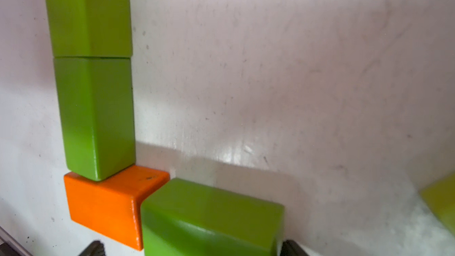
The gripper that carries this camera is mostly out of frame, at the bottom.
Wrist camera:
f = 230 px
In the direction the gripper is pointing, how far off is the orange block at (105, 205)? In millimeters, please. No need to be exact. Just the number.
31
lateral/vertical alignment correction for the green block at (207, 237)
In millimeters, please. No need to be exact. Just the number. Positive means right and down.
[4, -7]
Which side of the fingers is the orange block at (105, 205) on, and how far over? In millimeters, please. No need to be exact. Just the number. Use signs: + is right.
-51
